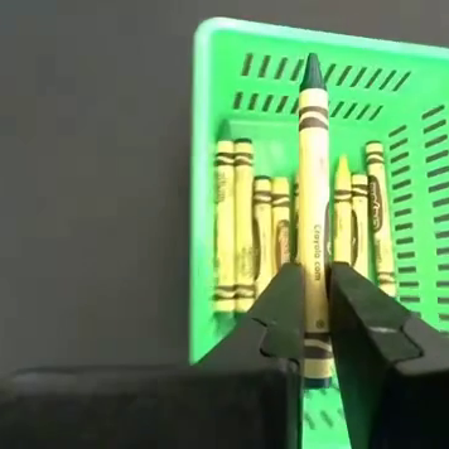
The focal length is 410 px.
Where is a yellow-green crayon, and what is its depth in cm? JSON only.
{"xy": [223, 159], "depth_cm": 18.7}
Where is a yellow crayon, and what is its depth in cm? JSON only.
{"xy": [377, 196], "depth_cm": 20.0}
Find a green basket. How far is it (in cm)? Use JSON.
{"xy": [397, 83], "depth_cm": 18.1}
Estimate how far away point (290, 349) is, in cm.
6.7
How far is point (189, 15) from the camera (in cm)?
20.7
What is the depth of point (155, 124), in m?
0.194
